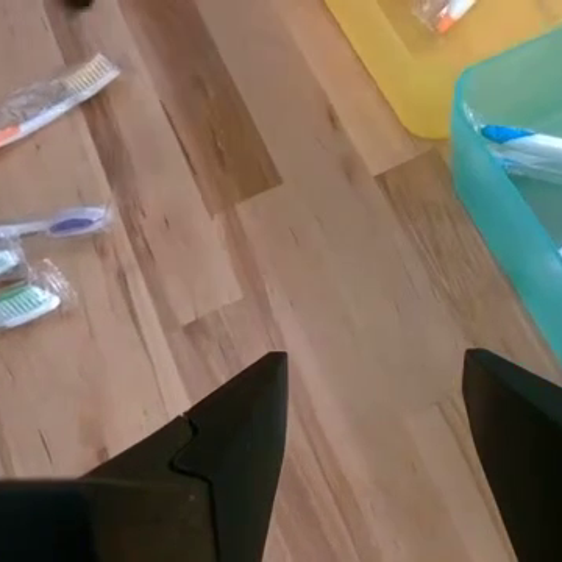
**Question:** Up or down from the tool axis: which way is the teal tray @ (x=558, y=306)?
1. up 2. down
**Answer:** 2. down

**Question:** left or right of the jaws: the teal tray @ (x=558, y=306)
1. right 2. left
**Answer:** 1. right

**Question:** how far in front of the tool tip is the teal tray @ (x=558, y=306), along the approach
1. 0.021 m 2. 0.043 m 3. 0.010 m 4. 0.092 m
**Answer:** 4. 0.092 m

